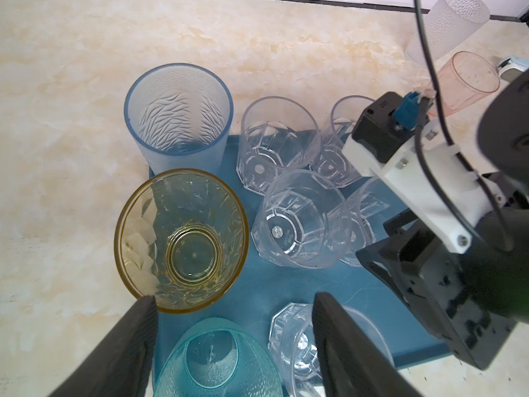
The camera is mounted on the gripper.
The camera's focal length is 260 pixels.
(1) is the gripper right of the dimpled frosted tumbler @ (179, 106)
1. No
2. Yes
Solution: 2
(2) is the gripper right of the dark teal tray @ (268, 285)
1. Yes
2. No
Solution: 2
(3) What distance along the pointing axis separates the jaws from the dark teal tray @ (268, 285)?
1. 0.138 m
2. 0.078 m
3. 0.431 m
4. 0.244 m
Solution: 1
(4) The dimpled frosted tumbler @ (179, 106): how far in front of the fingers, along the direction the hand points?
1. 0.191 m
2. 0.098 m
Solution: 1
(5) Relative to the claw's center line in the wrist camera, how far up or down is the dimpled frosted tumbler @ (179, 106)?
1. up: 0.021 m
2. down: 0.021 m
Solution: 1
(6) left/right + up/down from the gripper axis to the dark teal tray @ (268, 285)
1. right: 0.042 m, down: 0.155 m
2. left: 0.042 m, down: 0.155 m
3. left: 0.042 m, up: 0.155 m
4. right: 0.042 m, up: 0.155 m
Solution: 1
